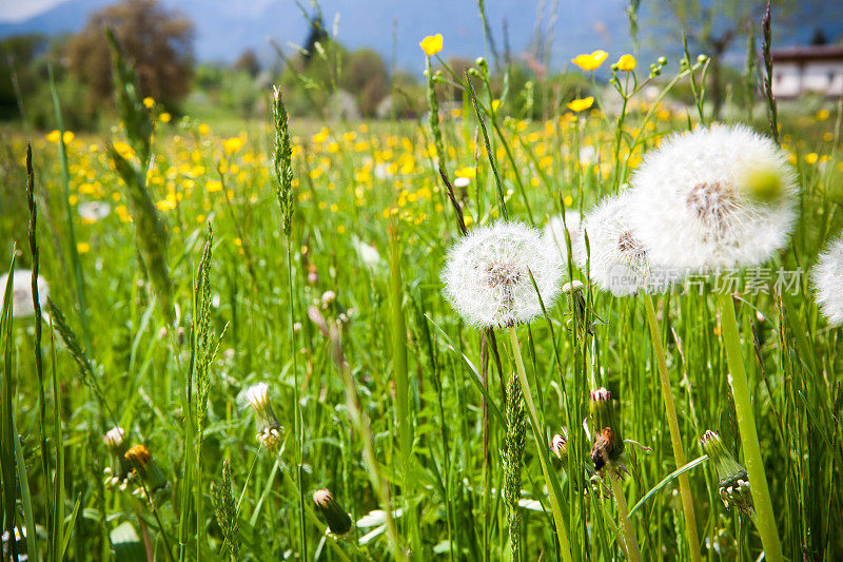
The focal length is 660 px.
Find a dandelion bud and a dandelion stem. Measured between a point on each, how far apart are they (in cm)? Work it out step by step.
Dandelion bud: at (728, 473), depth ≈ 22.5 cm
Dandelion stem: at (673, 430), depth ≈ 21.4 cm
Difference in the image plane ≈ 2.9 cm
Depth difference = 22.5 − 21.4 = 1.1 cm
Distance = √(difference in the image plane² + depth difference²) = √(2.9² + 1.1²) = 3.1 cm
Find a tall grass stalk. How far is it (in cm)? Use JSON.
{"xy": [69, 215], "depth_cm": 24.3}
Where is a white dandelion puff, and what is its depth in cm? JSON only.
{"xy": [712, 200], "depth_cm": 20.8}
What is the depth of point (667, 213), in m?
0.21
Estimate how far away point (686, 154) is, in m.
0.21
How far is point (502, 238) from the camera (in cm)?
26.6
